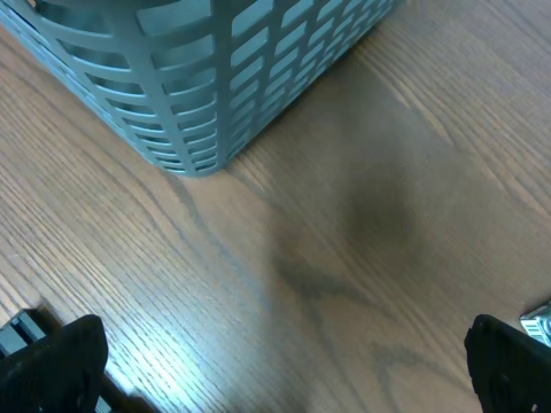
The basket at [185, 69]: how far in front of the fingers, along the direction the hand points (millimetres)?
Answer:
107
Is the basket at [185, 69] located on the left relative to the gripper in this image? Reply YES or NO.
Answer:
YES
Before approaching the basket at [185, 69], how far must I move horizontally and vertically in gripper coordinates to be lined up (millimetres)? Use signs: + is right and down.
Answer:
-44, -54
